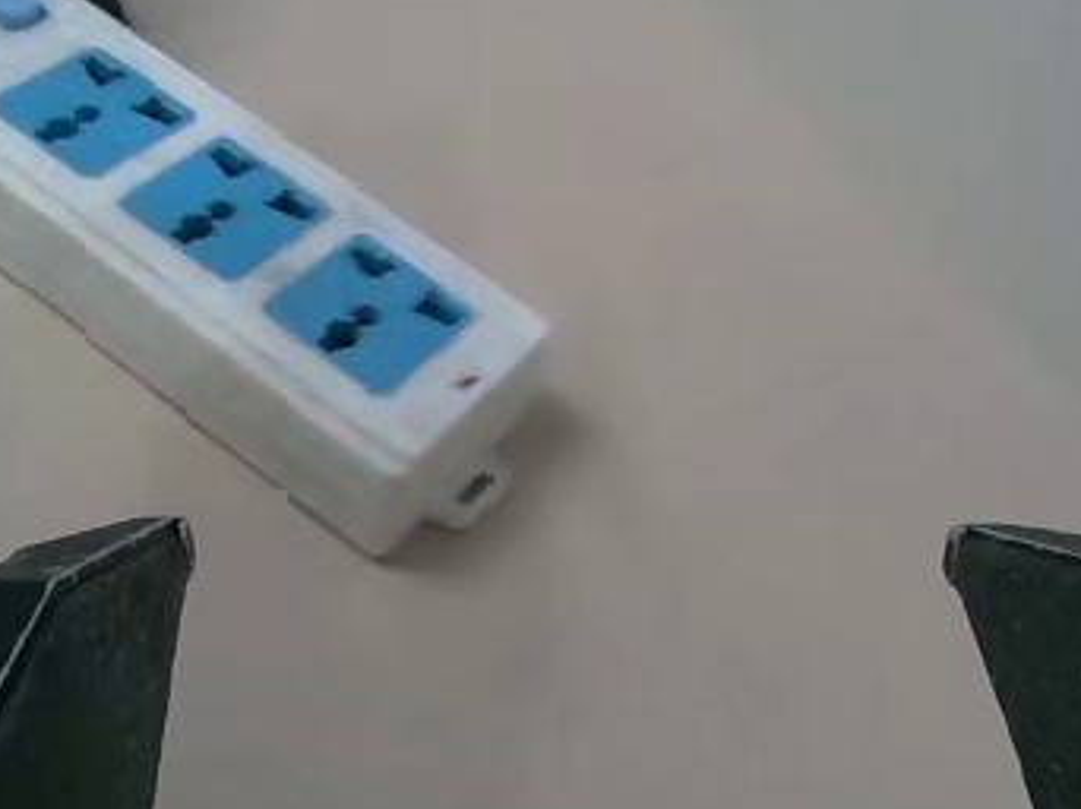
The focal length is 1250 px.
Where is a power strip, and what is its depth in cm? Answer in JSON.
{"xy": [317, 336], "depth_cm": 25.8}
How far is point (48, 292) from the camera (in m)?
0.28
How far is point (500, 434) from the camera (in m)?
0.28
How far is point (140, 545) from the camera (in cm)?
9.3
